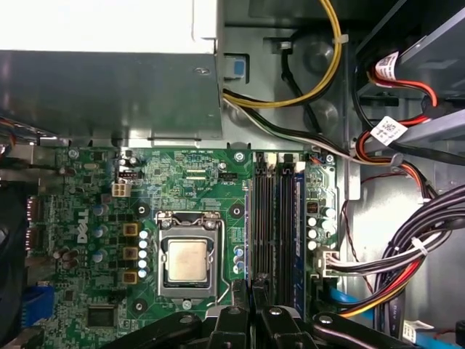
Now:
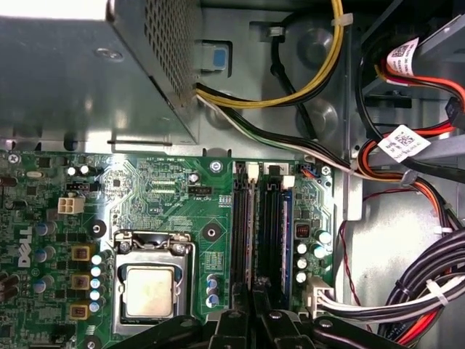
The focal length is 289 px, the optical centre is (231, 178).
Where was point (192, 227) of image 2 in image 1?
[220, 207]
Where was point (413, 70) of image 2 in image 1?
[395, 75]
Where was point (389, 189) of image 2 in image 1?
[382, 173]
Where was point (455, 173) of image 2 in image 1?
[430, 153]
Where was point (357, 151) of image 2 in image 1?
[354, 142]
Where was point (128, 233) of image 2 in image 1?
[168, 213]
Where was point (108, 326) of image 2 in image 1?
[152, 290]
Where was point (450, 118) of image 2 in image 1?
[423, 110]
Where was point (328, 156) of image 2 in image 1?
[332, 146]
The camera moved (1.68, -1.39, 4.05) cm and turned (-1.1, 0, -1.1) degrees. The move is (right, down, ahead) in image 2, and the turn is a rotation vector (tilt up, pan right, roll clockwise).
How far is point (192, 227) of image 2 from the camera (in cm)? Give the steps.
Match in image 1: (220, 207)
Lens distortion: small
Corrected for the turn = (220, 207) rotated by (1.1, 0, 1.1) degrees = (220, 201)
Disparity in x = 220 - 192 = 28 px
Pixels from centre = 220 - 231 = -11 px
Depth = (focal length * move right - pixels from centre * move ahead) / disparity = (289 * 1.68 - (-11) * 4.05) / 28 = (485.52 - (-44.55)) / 28 = 530.07 / 28 = 18.9 cm
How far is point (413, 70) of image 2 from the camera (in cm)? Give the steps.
Match in image 1: (395, 75)
Lens distortion: small
Corrected for the turn = (395, 75) rotated by (1.1, 0, 1.1) degrees = (398, 72)
Disparity in x = 398 - 413 = -15 px
Pixels from centre = 398 - 231 = 167 px
Depth = (focal length * move right - pixels from centre * move ahead) / disparity = (289 * 1.68 - 167 * 4.05) / (-15) = (485.52 - 676.35) / (-15) = -190.83 / (-15) = 12.7 cm
